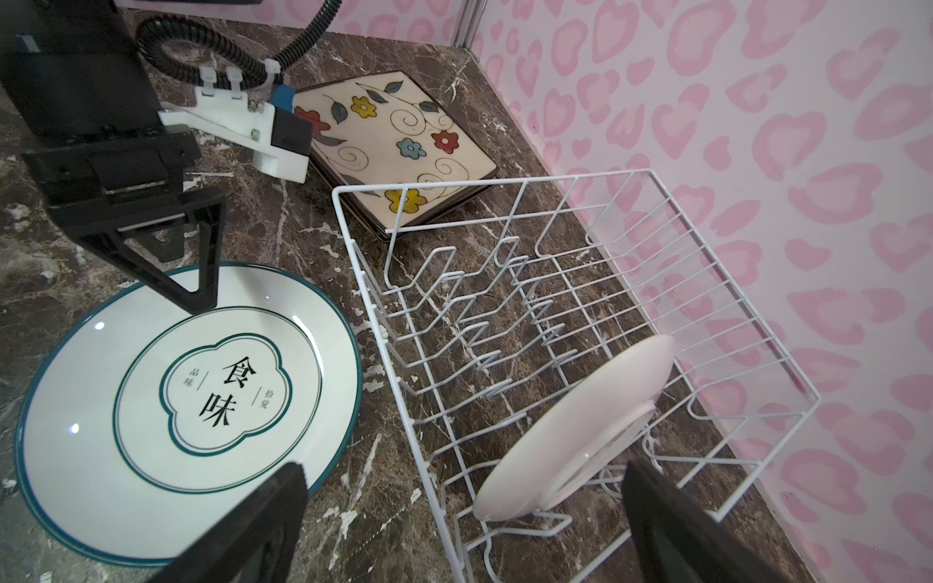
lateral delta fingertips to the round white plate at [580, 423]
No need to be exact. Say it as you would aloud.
right by seven centimetres
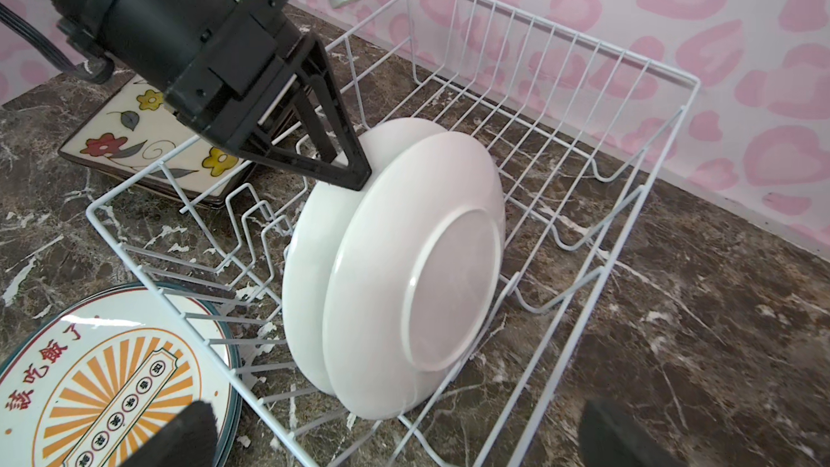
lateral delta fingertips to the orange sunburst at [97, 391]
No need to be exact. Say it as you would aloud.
left by twenty-five centimetres
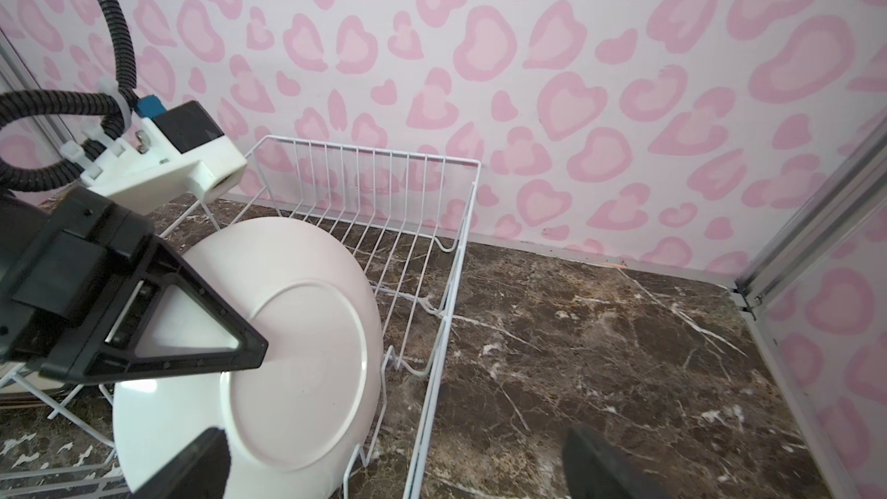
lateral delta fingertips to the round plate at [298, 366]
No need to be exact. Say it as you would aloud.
left by six centimetres
